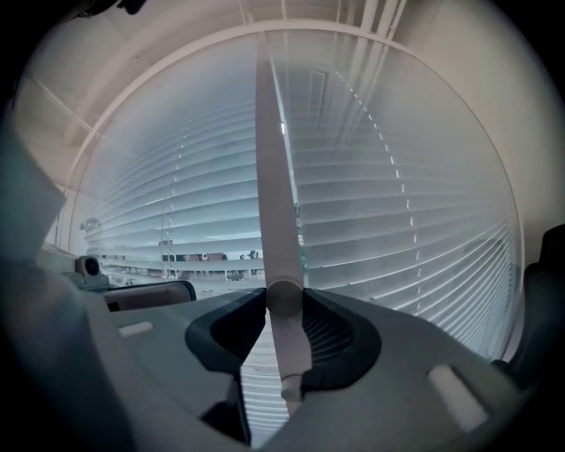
What's the camera's distance to the tilt wand located at [272, 176]? Reply in plain English. That's 11.6 cm.
What's the additional depth of the spot at pixel [253, 220] compared with the spot at pixel [259, 161]? Reply in plain English. 4.5 cm more distance.
Judging from the image, how far is the tilt wand located at [272, 176] from the spot at pixel [305, 156]? Reply in plain English. Looks like 7.9 cm.
For this image, determine the depth of the spot at pixel [229, 190]. Reply in plain English. Close to 17.3 cm.
Give me the range from the camera to the spot at pixel [305, 156]. Reply in plain English. That's 16.6 cm.
Is the spot at pixel [366, 213] more in the foreground than the spot at pixel [258, 123]? no
what is distance of the spot at pixel [320, 158] to the camera
Reply in plain English. Looks like 16.5 cm.
